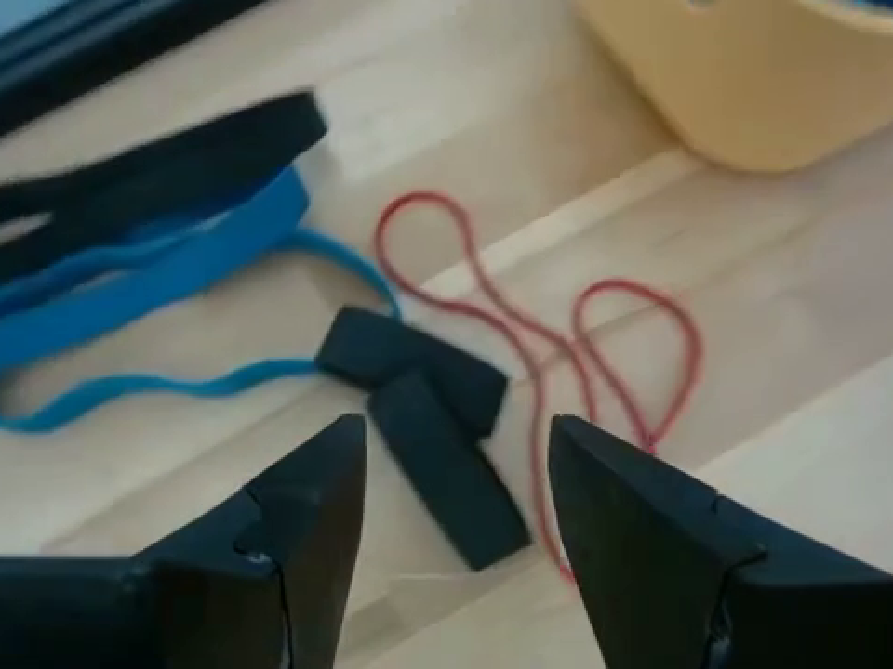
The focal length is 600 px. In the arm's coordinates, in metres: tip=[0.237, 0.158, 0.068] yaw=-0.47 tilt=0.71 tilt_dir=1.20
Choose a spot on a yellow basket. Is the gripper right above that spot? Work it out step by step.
Yellow basket: at (776, 77)
Going straight down, the gripper lands at: (443, 483)
Gap right in the picture ≈ 0.088 m
Gap up in the picture ≈ 0.096 m
Picture right, in the arm's axes = (cos(yaw), sin(yaw)) = (cos(-0.47), sin(-0.47)) = (0.892, -0.453)
Picture up, in the arm's axes = (-sin(yaw), cos(yaw)) = (0.453, 0.892)
Move = gap right × picture right + gap up × picture up = 0.088 × (0.892, -0.453) + 0.096 × (0.453, 0.892) = (0.122, 0.046) m
Target = tip + move = (0.237, 0.158) + (0.122, 0.046) = (0.359, 0.204) m
Length of the move = √(0.122² + 0.046²) = 0.130 m
Lined up (within 0.02 m)? 0.130 ≥ 0.02, so no
